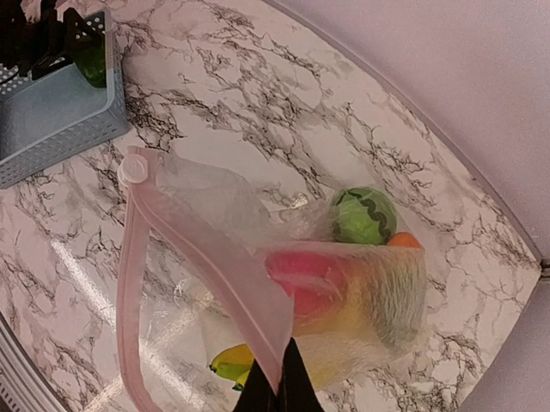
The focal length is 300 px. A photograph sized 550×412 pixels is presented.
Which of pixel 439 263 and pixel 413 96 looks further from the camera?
pixel 413 96

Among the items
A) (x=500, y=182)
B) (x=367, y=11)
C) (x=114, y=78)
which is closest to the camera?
(x=114, y=78)

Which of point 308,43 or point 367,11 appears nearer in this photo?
point 367,11

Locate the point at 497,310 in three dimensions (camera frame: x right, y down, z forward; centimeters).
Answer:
(36.8, 17.2, 35.5)

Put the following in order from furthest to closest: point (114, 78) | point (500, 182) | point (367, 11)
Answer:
point (500, 182) → point (367, 11) → point (114, 78)

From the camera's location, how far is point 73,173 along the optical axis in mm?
374

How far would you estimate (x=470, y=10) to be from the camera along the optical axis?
23.8cm

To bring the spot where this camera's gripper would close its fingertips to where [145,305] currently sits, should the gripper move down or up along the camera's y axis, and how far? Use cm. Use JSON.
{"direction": "down", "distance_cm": 8.0}

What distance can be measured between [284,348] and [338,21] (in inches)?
19.24

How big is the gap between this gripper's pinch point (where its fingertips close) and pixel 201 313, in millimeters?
277

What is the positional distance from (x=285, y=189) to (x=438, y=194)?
9.04 inches

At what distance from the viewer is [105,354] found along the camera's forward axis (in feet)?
1.07

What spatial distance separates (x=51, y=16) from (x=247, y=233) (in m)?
0.39

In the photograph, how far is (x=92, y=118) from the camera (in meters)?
0.31

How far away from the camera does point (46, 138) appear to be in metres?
0.30

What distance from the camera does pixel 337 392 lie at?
32.9 cm

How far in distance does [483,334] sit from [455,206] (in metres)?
0.21

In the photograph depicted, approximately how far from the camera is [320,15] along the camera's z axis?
0.43 meters

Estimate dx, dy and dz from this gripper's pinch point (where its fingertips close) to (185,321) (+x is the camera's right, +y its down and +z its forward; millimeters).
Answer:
(-105, 96, 247)

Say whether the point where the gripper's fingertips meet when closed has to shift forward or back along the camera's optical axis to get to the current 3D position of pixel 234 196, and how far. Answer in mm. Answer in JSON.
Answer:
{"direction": "forward", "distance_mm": 283}

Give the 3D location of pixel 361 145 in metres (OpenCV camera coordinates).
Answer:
(0.131, -0.082, 0.398)

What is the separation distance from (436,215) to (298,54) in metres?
0.32

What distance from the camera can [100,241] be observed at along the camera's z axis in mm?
357

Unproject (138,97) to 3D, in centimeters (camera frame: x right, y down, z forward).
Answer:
(-19.7, -16.2, 40.3)

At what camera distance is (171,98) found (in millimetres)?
403

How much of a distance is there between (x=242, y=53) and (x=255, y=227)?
27.1 centimetres
